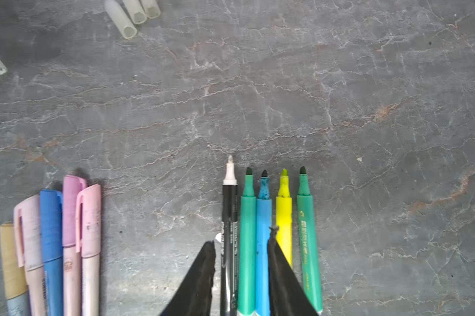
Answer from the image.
The fingertips would draw even with the blue cap near (50, 196) after a forward move of 69 millimeters.
With respect to the gripper tips, the lateral displacement of the black pen is 7 millimeters left.
Relative to my fingers, the blue cap near (50, 196) is on my left.
The left-right offset of the pink cap near (88, 208) with respect to the end effector is 132 millimeters left.
The approach depth from the fingertips to the pink cap near (88, 208) is about 63 millimeters.
Only counting the approach direction, the black pen is forward of the fingertip plane by 64 millimeters.
